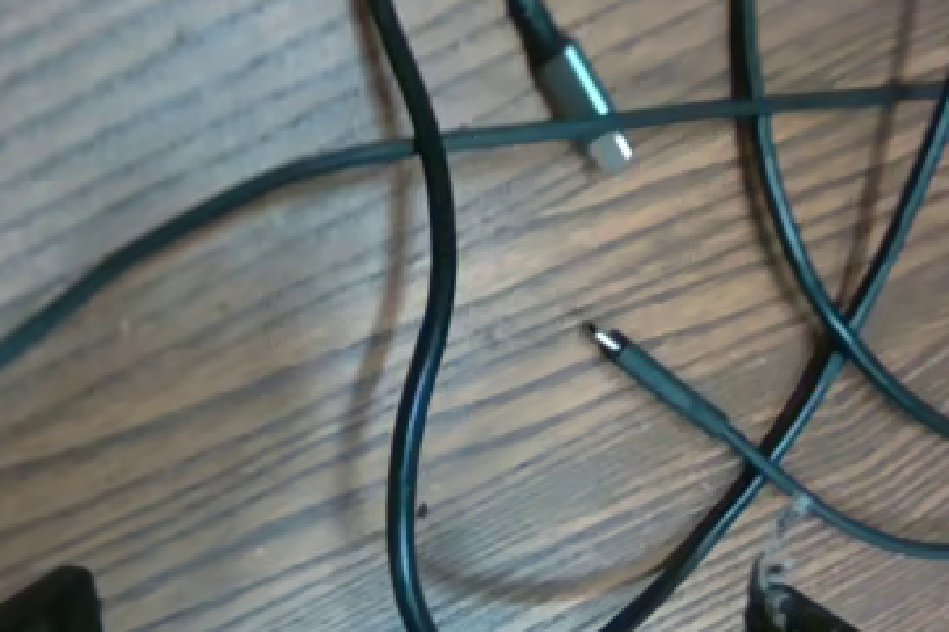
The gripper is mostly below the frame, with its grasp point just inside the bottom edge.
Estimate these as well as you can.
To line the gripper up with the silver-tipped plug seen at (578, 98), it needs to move 3.4 cm to the right.
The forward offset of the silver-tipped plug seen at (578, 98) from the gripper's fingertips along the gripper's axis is 12.6 cm.
